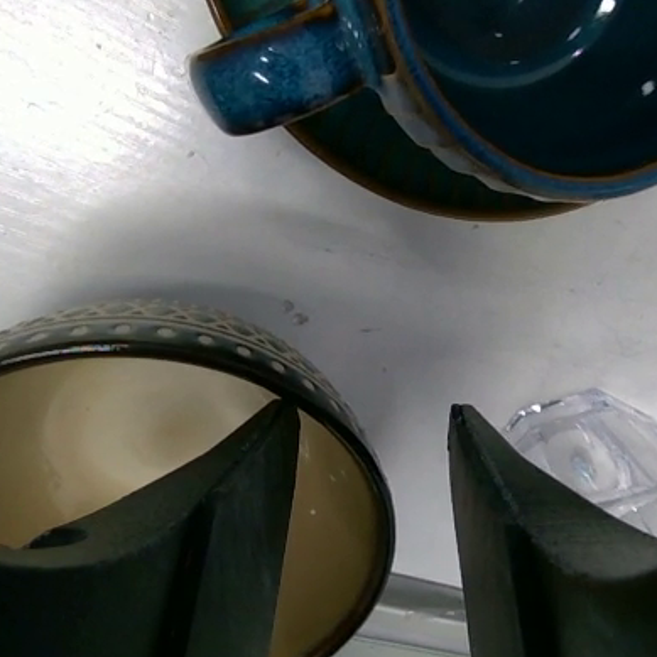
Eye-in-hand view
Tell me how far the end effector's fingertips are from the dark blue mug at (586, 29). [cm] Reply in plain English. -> From the fingertips, the distance to the dark blue mug at (586, 29) comes to 10 centimetres.
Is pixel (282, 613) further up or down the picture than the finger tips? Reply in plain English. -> Pixel (282, 613) is further down in the picture.
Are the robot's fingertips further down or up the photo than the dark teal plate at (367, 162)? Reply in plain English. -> The robot's fingertips are further down in the photo.
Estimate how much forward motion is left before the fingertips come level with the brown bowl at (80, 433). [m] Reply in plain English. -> The brown bowl at (80, 433) lies ahead of the gripper tips, along the gripper axis, by 0.01 metres.
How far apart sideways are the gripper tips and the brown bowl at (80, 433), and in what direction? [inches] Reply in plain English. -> Compared with the fingertips, the brown bowl at (80, 433) sits off to the side by 3 inches left.
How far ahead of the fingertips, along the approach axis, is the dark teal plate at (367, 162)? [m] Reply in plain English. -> Ignoring sideways offset, the dark teal plate at (367, 162) is ahead of the fingertips along the gripper's pointing direction by 0.05 metres.
